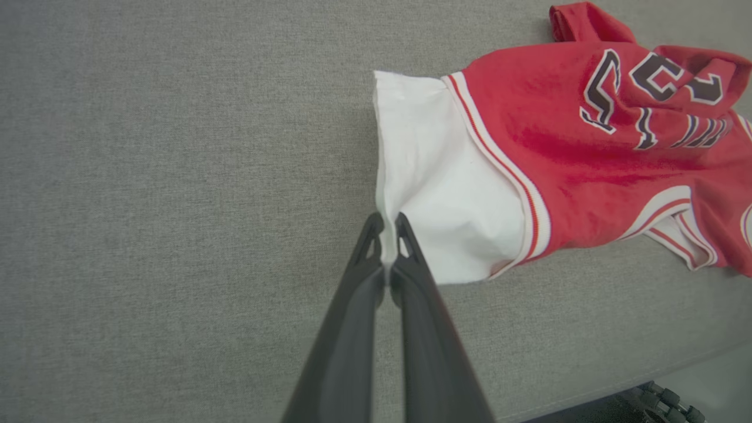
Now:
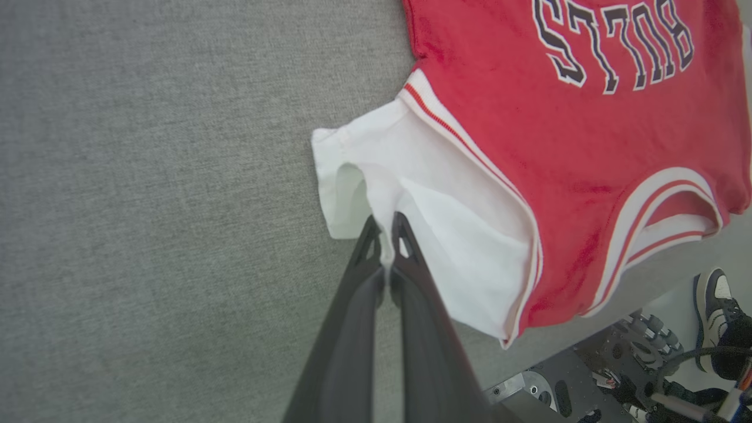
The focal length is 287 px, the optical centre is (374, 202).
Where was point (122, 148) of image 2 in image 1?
[229, 178]
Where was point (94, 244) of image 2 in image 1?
[198, 237]
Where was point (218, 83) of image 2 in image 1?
[296, 143]
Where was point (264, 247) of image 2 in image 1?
[308, 256]
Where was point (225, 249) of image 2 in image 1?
[282, 254]
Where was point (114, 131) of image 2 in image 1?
[227, 166]
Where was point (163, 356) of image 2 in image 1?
[223, 327]
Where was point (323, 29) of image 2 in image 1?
[369, 113]
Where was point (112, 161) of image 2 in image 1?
[222, 185]
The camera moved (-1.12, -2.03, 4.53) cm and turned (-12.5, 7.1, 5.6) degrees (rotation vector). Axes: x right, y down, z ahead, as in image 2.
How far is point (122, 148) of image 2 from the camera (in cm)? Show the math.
Same point in image 1: (229, 178)
Lens distortion: too large to triangulate
Estimated depth: about 11.3 cm
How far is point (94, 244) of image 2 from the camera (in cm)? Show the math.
Same point in image 1: (198, 237)
Lens distortion: too large to triangulate
Estimated depth: about 11.0 cm
